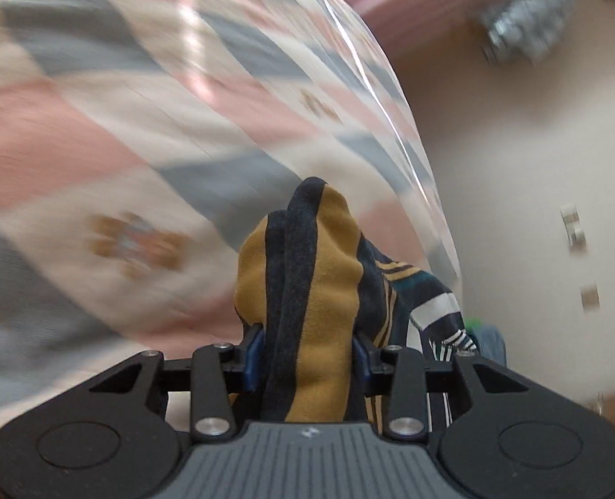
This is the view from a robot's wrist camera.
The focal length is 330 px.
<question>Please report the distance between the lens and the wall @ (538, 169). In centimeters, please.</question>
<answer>The wall @ (538, 169) sits about 133.6 cm away.</answer>
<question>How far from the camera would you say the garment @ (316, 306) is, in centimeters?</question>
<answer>Depth: 12.2 cm.</answer>
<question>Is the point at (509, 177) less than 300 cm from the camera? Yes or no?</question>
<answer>Yes</answer>
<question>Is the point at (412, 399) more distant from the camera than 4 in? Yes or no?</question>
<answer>No</answer>
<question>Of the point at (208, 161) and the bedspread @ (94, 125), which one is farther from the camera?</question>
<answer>It's the point at (208, 161).</answer>
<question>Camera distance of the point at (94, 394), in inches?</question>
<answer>2.5 in from the camera.</answer>
